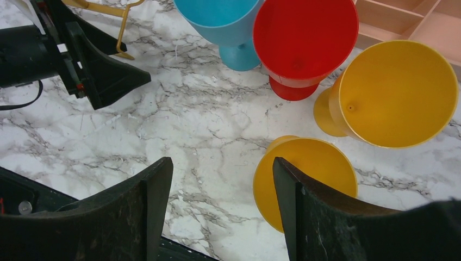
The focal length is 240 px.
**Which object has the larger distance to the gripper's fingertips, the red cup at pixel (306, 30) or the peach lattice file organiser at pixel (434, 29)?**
peach lattice file organiser

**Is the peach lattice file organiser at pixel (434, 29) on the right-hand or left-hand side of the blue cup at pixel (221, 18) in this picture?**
right

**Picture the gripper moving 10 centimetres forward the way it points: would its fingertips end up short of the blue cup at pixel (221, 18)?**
Yep

